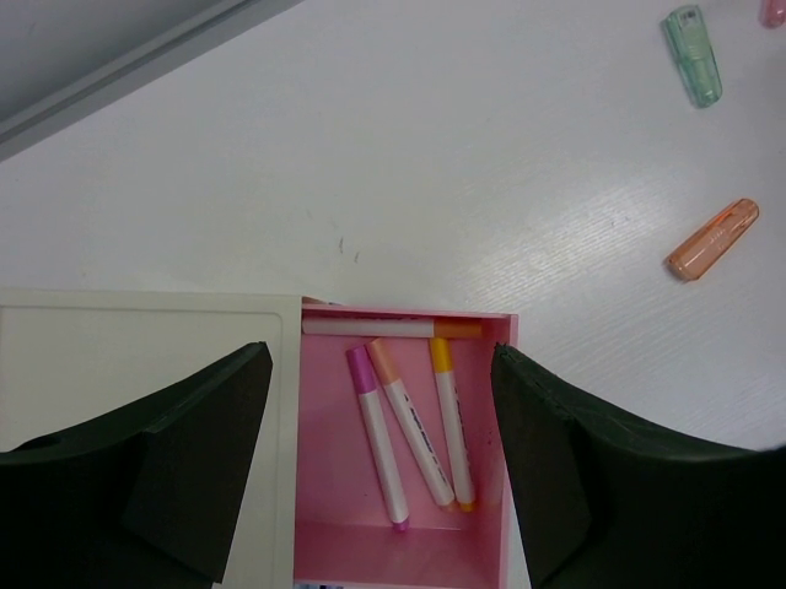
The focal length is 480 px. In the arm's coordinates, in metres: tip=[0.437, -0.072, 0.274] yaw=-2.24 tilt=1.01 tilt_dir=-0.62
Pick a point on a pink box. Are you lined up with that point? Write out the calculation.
Pink box: pixel (348, 545)
Spot straight below the gripper: (406, 357)
Gap right in the picture ≈ -0.035 m
Gap up in the picture ≈ -0.112 m
Picture right, in the arm's axes = (cos(yaw), sin(yaw)) = (cos(-2.24), sin(-2.24)) = (-0.620, -0.784)
Picture up, in the arm's axes = (-sin(yaw), cos(yaw)) = (0.784, -0.620)
Move = gap right × picture right + gap up × picture up = -0.035 × (-0.620, -0.784) + (-0.112) × (0.784, -0.620) = (-0.066, 0.097) m
Target = tip + move = (0.437, -0.072) + (-0.066, 0.097) = (0.371, 0.025) m
Distance to move = √((-0.066)² + 0.097²) = 0.117 m
Lined up (within 0.02 m)? 0.117 ≥ 0.02, so no
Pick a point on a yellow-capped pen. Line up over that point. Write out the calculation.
Yellow-capped pen: pixel (440, 349)
Spot straight below the gripper: (406, 357)
Gap right in the picture ≈ 0.023 m
Gap up in the picture ≈ 0.005 m
Picture right, in the arm's axes = (cos(yaw), sin(yaw)) = (cos(-2.24), sin(-2.24)) = (-0.620, -0.784)
Picture up, in the arm's axes = (-sin(yaw), cos(yaw)) = (0.784, -0.620)
Move = gap right × picture right + gap up × picture up = 0.023 × (-0.620, -0.784) + 0.005 × (0.784, -0.620) = (-0.010, -0.021) m
Target = tip + move = (0.437, -0.072) + (-0.010, -0.021) = (0.427, -0.093) m
Distance to move = √((-0.010)² + (-0.021)²) = 0.023 m
Lined up before the move (within 0.02 m)? 0.023 ≥ 0.02, so no
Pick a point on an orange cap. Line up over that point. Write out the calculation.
Orange cap: pixel (386, 368)
Spot straight below the gripper: (406, 357)
Gap right in the picture ≈ -0.014 m
Gap up in the picture ≈ -0.007 m
Picture right, in the arm's axes = (cos(yaw), sin(yaw)) = (cos(-2.24), sin(-2.24)) = (-0.620, -0.784)
Picture up, in the arm's axes = (-sin(yaw), cos(yaw)) = (0.784, -0.620)
Move = gap right × picture right + gap up × picture up = -0.014 × (-0.620, -0.784) + (-0.007) × (0.784, -0.620) = (0.003, 0.015) m
Target = tip + move = (0.437, -0.072) + (0.003, 0.015) = (0.440, -0.057) m
Distance to move = √(0.003² + 0.015²) = 0.015 m
Lined up before the move (within 0.02 m)? 0.015 < 0.02, so yes
